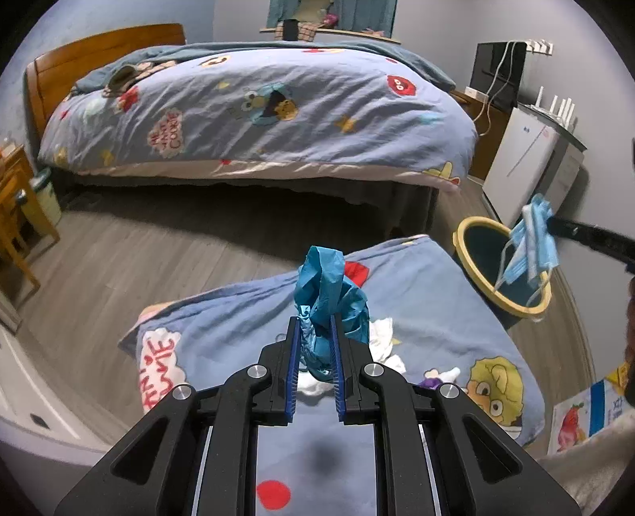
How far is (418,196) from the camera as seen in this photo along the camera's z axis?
1.913 feet

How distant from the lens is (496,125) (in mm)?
1017

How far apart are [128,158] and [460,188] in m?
0.992

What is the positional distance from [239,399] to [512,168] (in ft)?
4.160

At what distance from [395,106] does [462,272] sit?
36.7 cm

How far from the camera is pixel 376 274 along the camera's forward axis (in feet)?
1.220

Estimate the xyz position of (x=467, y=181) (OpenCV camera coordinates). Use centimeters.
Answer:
(91.0, -46.9, 124.9)

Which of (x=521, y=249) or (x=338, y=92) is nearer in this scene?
(x=521, y=249)

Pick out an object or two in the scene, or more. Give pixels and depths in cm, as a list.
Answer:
- crumpled teal glove [330,293]: 11.4 cm
- yellow-rimmed bin [463,239]: 41.3 cm

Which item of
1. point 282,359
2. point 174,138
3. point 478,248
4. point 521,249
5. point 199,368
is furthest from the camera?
point 174,138

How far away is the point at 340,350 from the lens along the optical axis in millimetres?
84

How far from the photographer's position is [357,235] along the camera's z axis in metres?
0.783

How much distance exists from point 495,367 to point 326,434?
263 millimetres

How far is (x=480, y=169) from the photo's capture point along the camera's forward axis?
1.271 metres

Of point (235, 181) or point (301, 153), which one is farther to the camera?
point (235, 181)

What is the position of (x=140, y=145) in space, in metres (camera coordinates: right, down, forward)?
(-0.586, -0.377, 0.598)

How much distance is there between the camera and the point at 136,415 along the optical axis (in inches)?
13.78

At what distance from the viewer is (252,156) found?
0.574m
